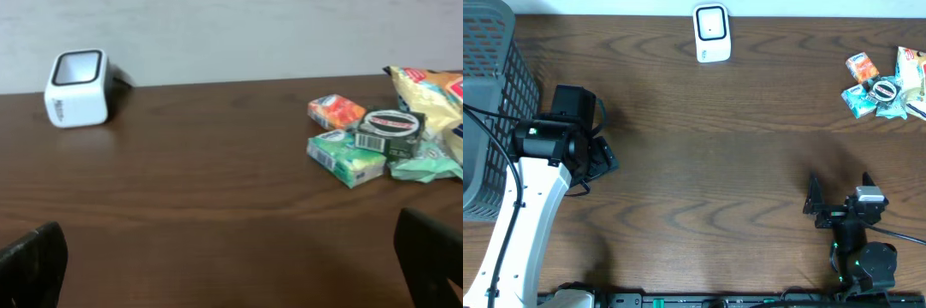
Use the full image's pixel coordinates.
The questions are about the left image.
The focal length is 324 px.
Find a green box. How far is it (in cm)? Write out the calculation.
Location: (344, 161)
Opposite edges: (314, 136), (375, 177)
Apparent size = √((375 - 314)² + (177 - 136)²) = 73 px
True size ≈ 8.1 cm
Distance = focal length × true size / apparent size = 324 × 8.1 / 73 = 36.0 cm
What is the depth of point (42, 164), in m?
0.42
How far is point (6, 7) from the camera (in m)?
0.54
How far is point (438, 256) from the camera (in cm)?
7.4
